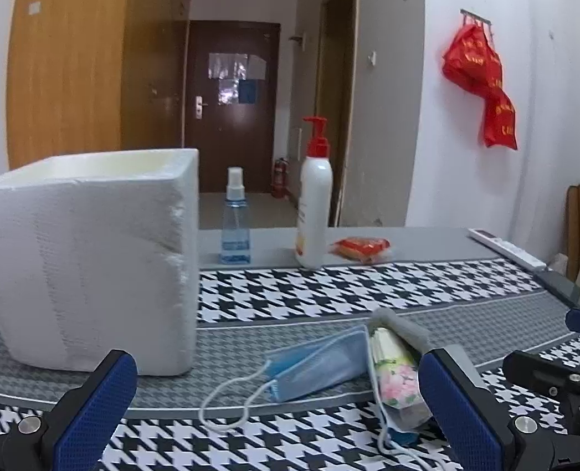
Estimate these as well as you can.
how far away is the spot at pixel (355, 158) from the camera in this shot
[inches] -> 82.2 in
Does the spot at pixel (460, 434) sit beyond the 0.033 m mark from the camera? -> Yes
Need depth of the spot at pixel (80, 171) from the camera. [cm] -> 31.9 cm
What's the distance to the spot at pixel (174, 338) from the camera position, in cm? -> 23.6 cm
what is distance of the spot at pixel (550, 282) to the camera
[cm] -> 43.4 cm
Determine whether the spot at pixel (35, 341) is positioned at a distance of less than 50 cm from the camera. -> Yes
